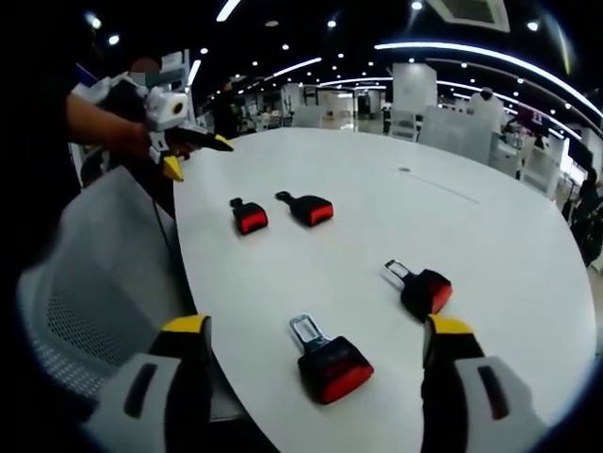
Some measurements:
Question: Depth reading at pixel (317,403), in centimetres?
Answer: 11.6

Question: depth from camera for pixel (226,370)
Measure in centimetres.
Answer: 14.0

Question: Depth to pixel (340,338), please. Measure in centimetres.
Answer: 14.6

